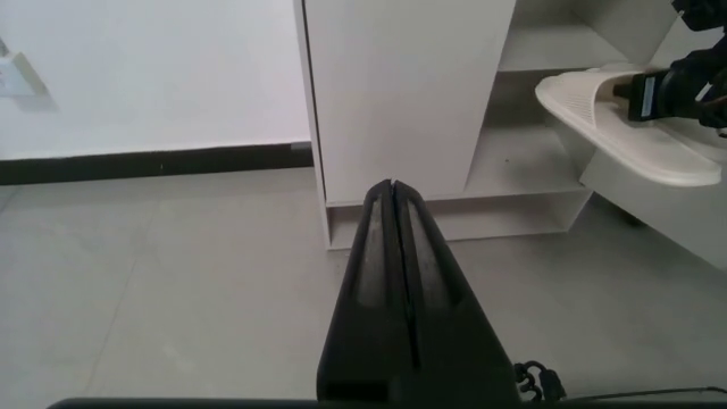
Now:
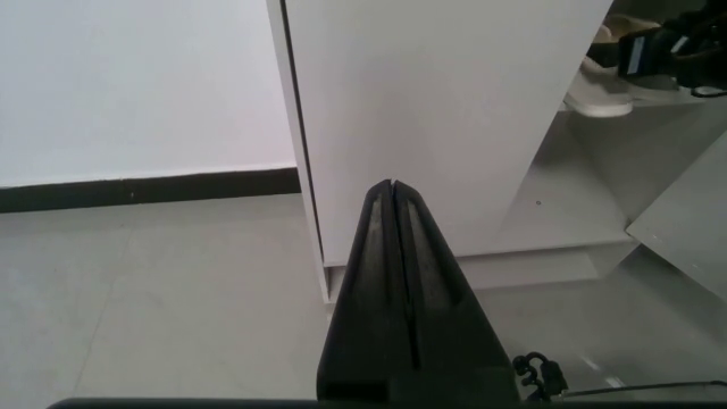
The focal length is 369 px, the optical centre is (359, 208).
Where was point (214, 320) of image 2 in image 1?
[234, 263]
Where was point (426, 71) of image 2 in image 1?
[400, 28]
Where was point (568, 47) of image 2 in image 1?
[499, 11]
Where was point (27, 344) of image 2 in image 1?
[78, 284]
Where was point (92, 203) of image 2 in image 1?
[127, 174]
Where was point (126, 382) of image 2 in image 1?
[162, 310]
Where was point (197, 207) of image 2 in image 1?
[216, 177]
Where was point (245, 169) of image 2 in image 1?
[259, 143]
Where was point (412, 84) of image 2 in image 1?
[391, 39]
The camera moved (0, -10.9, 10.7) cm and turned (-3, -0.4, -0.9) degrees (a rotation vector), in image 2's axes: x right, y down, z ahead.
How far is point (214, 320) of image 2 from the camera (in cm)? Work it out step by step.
Same point in image 1: (234, 263)
Lens distortion: small
Without the rotation = (234, 263) rotated by (3, 0.4, 0.9) degrees = (237, 241)
Parallax in y = 241 − 320 = -79 px
Pixels from centre = 241 − 208 = 33 px
Depth = (focal length × move down − pixels from centre × move ahead) ÷ parallax = (369 × (-10.9) − 33 × 10.7) ÷ (-79) = (-4022.1 − 353.1) ÷ (-79) = -4375.2 ÷ (-79) = 55.4 cm
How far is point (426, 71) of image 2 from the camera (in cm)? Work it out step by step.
Same point in image 1: (400, 28)
Lens distortion: small
Without the rotation = (400, 28) rotated by (3, 0.4, 0.9) degrees = (407, 4)
Parallax in y = 4 − 71 = -67 px
Pixels from centre = 4 − 208 = -204 px
Depth = (focal length × move down − pixels from centre × move ahead) ÷ parallax = (369 × (-10.9) − (-204) × 10.7) ÷ (-67) = (-4022.1 − (-2182.8)) ÷ (-67) = -1839.3 ÷ (-67) = 27.5 cm
